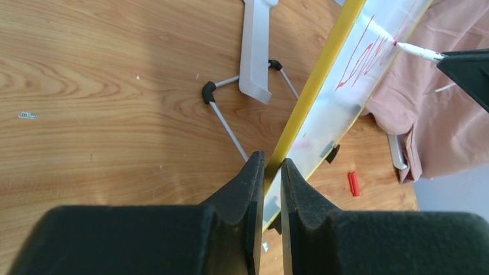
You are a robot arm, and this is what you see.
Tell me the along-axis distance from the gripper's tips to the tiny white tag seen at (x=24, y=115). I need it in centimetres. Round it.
Approximately 3 centimetres
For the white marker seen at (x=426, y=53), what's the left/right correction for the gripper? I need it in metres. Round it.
Right 0.15 metres
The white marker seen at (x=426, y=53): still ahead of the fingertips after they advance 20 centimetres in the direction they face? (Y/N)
N
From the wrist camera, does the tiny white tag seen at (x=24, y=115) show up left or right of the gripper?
Left
